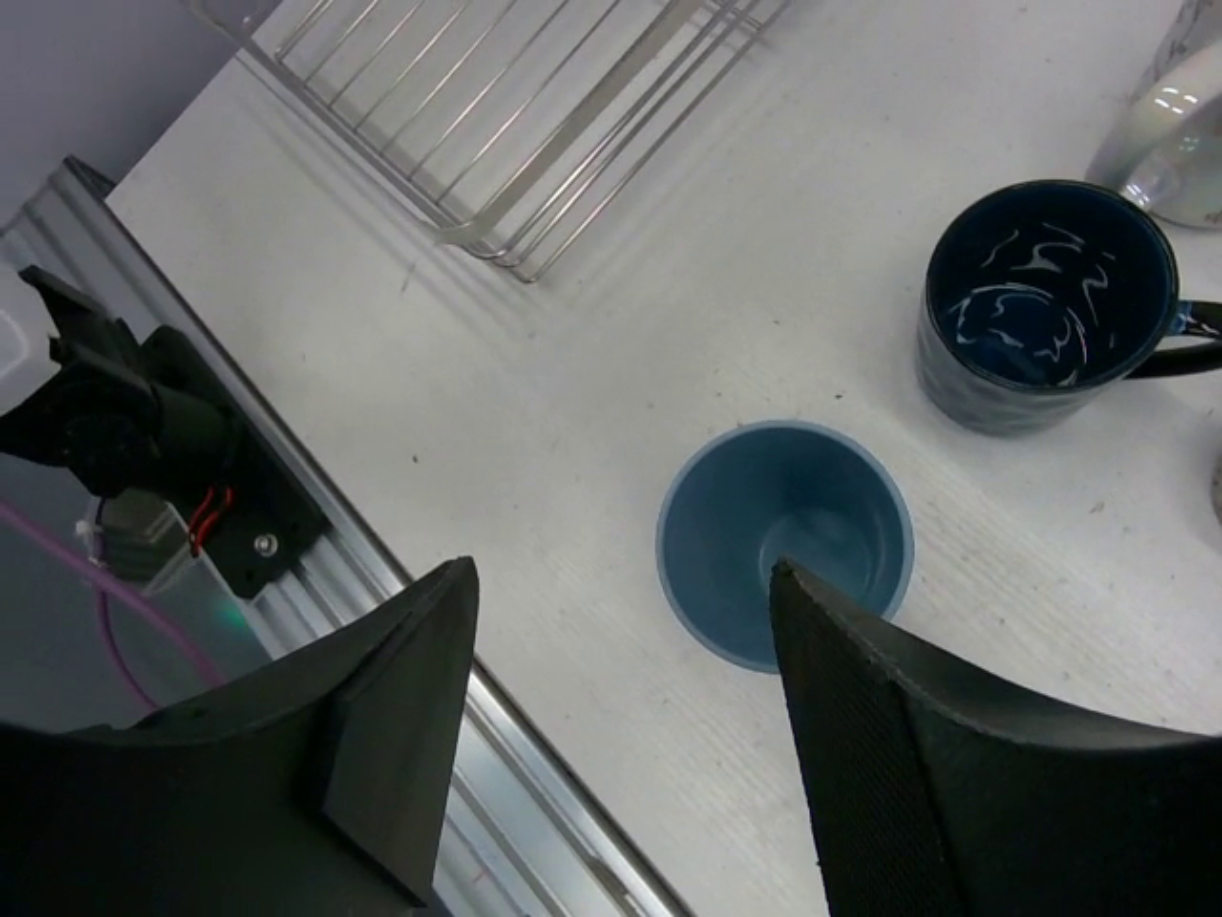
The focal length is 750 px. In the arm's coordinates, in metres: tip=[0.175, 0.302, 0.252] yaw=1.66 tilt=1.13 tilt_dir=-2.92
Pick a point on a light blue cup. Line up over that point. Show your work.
Light blue cup: at (778, 488)
Where the gripper would land: (717, 599)
Gap right in the image ≈ 0.020 m
Gap up in the image ≈ 0.046 m
Image right, in the arm's axes = (cos(yaw), sin(yaw)) = (cos(1.66), sin(1.66)) = (-0.089, 0.996)
Image up, in the arm's axes = (-sin(yaw), cos(yaw)) = (-0.996, -0.089)
Move = gap right × image right + gap up × image up = 0.020 × (-0.089, 0.996) + 0.046 × (-0.996, -0.089) = (-0.048, 0.016) m
Target = tip + move = (0.175, 0.302) + (-0.048, 0.016) = (0.127, 0.318) m
Length of the move = √((-0.048)² + 0.016²) = 0.051 m
Already lined up (within 0.02 m)? 0.051 ≥ 0.02, so no
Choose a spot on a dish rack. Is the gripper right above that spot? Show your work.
Dish rack: at (510, 115)
Where the gripper would land: (717, 599)
Gap right in the image ≈ -0.142 m
Gap up in the image ≈ 0.312 m
Image right, in the arm's axes = (cos(yaw), sin(yaw)) = (cos(1.66), sin(1.66)) = (-0.089, 0.996)
Image up, in the arm's axes = (-sin(yaw), cos(yaw)) = (-0.996, -0.089)
Move = gap right × image right + gap up × image up = -0.142 × (-0.089, 0.996) + 0.312 × (-0.996, -0.089) = (-0.298, -0.169) m
Target = tip + move = (0.175, 0.302) + (-0.298, -0.169) = (-0.123, 0.133) m
Length of the move = √((-0.298)² + (-0.169)²) = 0.343 m
Lined up (within 0.02 m)? 0.343 ≥ 0.02, so no
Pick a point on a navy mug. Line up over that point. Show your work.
Navy mug: at (1054, 300)
Where the gripper would land: (717, 599)
Gap right in the image ≈ 0.147 m
Gap up in the image ≈ 0.141 m
Image right, in the arm's axes = (cos(yaw), sin(yaw)) = (cos(1.66), sin(1.66)) = (-0.089, 0.996)
Image up, in the arm's axes = (-sin(yaw), cos(yaw)) = (-0.996, -0.089)
Move = gap right × image right + gap up × image up = 0.147 × (-0.089, 0.996) + 0.141 × (-0.996, -0.089) = (-0.154, 0.134) m
Target = tip + move = (0.175, 0.302) + (-0.154, 0.134) = (0.021, 0.436) m
Length of the move = √((-0.154)² + 0.134²) = 0.204 m
Already lined up (within 0.02 m)? 0.204 ≥ 0.02, so no
